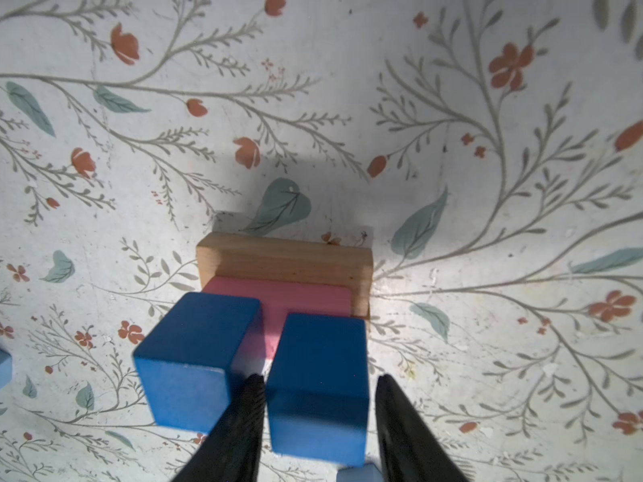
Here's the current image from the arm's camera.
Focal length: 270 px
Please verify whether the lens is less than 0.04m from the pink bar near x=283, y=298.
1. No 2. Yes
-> 1. No
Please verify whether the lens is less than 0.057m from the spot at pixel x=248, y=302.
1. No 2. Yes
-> 1. No
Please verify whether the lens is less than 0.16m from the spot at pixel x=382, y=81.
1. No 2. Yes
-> 2. Yes
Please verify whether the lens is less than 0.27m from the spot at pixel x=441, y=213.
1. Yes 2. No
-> 1. Yes
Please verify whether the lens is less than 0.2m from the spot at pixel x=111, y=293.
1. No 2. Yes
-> 2. Yes
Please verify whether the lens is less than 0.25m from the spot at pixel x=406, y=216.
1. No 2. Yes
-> 2. Yes
